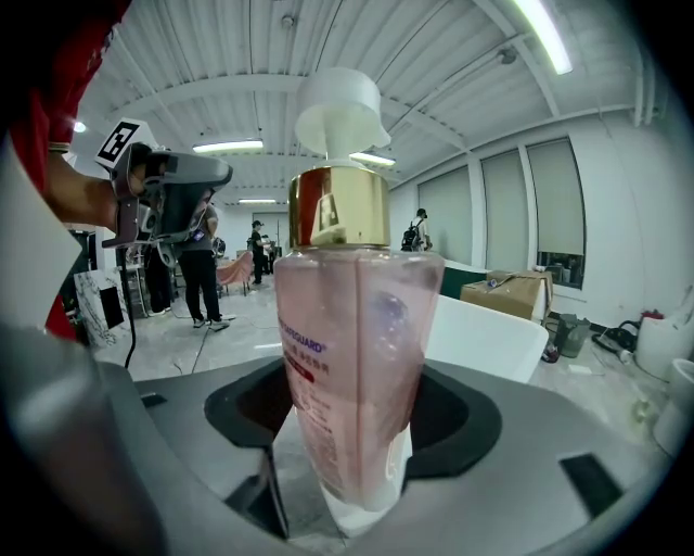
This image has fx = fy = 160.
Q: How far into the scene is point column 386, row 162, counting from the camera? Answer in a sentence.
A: The camera is separated from point column 386, row 162 by 284.2 centimetres.
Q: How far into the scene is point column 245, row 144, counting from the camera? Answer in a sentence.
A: The camera is separated from point column 245, row 144 by 201.4 centimetres.
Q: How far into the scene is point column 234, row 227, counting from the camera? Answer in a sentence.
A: The camera is separated from point column 234, row 227 by 502.1 centimetres.
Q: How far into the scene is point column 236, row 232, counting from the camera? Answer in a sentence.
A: The camera is separated from point column 236, row 232 by 507.8 centimetres.
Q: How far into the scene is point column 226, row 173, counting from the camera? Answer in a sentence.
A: The camera is separated from point column 226, row 173 by 14.7 centimetres.
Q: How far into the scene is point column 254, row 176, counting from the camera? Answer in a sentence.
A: The camera is separated from point column 254, row 176 by 383.5 centimetres.
